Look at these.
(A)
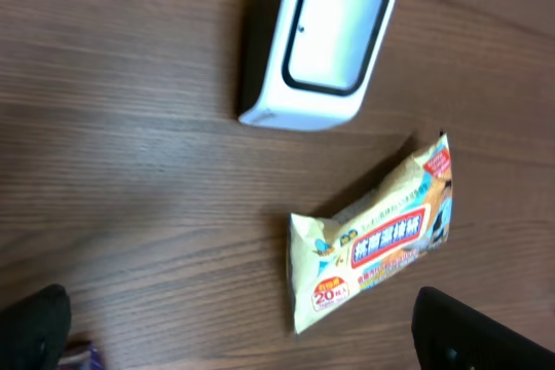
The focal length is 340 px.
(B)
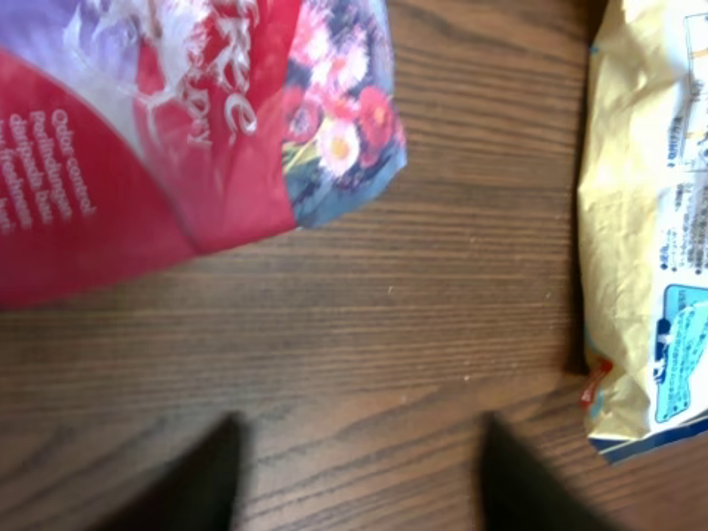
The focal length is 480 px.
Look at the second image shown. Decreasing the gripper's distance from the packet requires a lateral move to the right.
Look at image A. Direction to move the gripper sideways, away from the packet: left.
